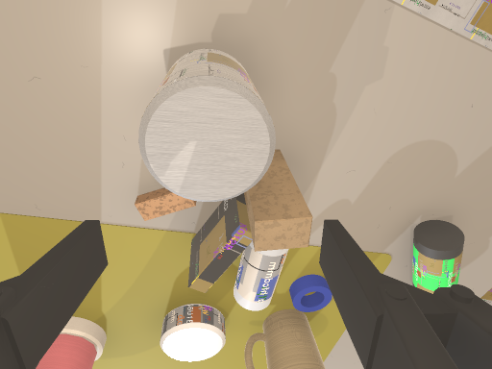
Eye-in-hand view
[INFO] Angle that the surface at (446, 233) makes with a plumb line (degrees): 0
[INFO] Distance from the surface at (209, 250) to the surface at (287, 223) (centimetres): 11
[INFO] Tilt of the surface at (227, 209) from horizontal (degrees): 90
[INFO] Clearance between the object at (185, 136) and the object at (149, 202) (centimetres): 5
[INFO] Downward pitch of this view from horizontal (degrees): 58
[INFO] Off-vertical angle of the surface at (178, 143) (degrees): 90
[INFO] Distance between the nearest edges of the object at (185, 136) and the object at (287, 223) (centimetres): 2
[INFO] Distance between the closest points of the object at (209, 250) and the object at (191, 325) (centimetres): 10
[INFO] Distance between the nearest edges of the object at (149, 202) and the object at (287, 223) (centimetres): 5
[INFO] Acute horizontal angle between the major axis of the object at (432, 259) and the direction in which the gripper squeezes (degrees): 72
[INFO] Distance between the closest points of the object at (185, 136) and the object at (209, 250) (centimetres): 6
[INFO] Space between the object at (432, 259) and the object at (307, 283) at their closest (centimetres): 11
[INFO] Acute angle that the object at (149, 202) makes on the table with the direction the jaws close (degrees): 16
